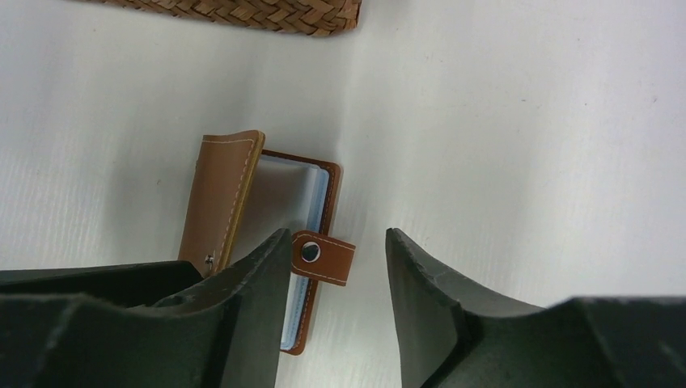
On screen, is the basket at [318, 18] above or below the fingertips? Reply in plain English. In the picture, the basket at [318, 18] is above the fingertips.
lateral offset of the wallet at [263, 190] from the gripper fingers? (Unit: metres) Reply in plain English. Compared with the fingertips, the wallet at [263, 190] sits off to the side by 0.04 metres left.
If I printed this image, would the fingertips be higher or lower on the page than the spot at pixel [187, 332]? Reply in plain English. In the image, the fingertips appear higher than the spot at pixel [187, 332].
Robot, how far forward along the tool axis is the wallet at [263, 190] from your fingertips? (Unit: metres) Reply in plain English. Along the tool axis, the wallet at [263, 190] sits beyond the tool tip by 0.03 metres.
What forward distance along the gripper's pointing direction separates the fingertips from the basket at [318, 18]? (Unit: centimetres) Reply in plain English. In the pointing direction, the distance still to close between the jaws and the basket at [318, 18] is 9 centimetres.
